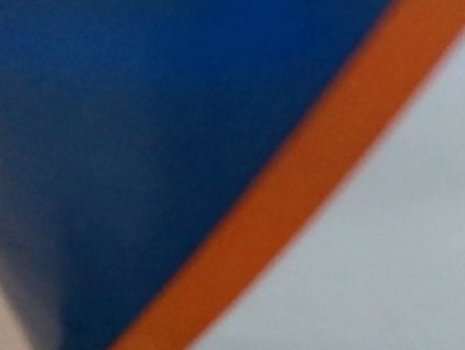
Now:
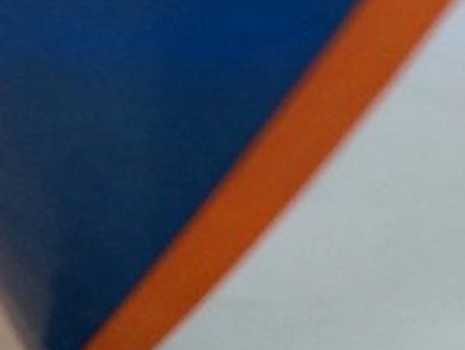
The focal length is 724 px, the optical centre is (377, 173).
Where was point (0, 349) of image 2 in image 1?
out of view
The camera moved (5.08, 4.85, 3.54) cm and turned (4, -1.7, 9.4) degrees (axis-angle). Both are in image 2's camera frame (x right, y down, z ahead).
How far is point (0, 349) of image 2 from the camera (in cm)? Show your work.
Match in image 1: out of view, so can't triangulate
Depth ~ 21.7 cm
